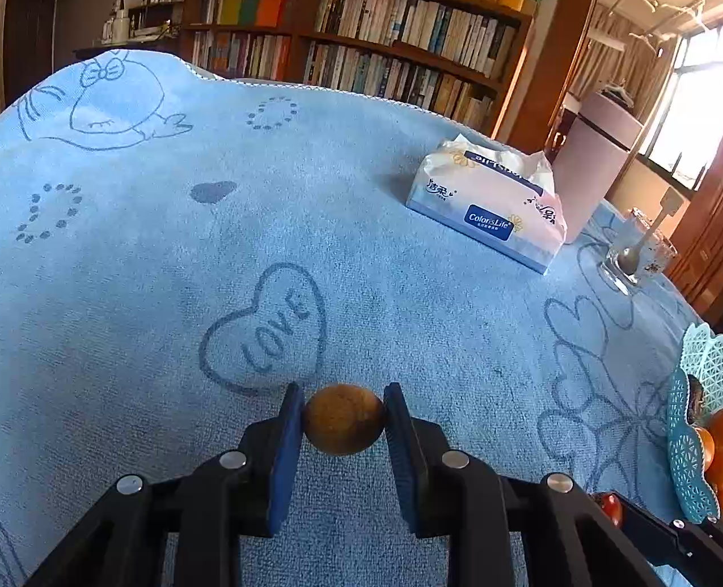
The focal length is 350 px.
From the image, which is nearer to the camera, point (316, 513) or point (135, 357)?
point (316, 513)

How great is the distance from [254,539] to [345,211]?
208mm

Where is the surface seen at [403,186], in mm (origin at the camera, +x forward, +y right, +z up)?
(294, 37, 93)

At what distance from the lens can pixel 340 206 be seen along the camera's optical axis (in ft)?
0.808

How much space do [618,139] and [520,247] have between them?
157mm

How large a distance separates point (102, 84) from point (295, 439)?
348 mm

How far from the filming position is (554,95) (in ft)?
3.196

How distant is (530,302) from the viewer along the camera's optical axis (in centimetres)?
22.7

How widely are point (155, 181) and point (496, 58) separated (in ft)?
3.679

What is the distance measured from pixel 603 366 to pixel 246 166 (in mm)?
311

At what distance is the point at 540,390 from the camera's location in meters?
0.179

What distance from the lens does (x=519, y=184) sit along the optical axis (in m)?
0.248

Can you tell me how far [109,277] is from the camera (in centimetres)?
15.3

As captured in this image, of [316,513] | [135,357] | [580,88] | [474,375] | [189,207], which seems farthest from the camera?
[580,88]

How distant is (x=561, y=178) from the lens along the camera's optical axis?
0.291m

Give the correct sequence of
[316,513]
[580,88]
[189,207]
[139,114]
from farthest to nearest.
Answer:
1. [580,88]
2. [139,114]
3. [189,207]
4. [316,513]

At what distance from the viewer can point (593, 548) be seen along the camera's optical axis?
1.79 inches

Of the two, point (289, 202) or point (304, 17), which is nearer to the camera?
point (289, 202)

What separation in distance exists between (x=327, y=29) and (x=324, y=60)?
0.456ft

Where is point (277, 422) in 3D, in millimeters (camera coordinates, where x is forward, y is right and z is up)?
(94, -24, -37)

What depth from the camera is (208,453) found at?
0.373ft

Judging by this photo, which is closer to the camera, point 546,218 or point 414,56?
point 546,218

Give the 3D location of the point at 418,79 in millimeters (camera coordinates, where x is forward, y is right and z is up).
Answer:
(1049, 209, 753)
